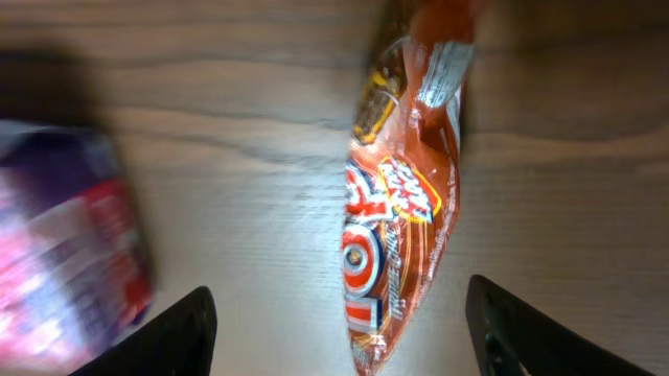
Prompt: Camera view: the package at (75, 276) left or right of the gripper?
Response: Left

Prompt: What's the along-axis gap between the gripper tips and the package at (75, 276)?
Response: 0.052 m

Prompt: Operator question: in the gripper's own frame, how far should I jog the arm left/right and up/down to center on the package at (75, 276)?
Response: Left: 0.119 m, then down: 0.032 m

